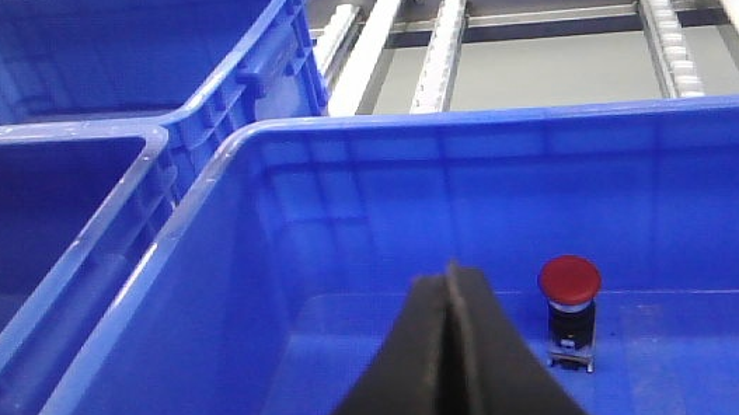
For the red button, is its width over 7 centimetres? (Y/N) N
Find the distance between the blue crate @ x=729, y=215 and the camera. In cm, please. 47 centimetres
